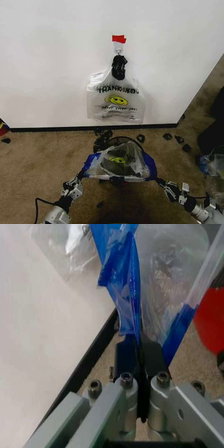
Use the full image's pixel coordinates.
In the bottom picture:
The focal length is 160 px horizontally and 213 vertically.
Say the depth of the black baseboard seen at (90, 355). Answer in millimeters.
Approx. 534 mm.
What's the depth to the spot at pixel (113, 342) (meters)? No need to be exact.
Approx. 0.54 m.
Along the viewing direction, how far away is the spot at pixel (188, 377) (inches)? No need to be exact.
Approx. 12 in.
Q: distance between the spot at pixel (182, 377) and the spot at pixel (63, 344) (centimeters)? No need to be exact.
Approx. 35 cm.
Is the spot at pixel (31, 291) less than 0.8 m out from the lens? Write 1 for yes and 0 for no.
1
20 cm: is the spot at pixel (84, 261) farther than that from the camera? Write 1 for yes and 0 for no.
1
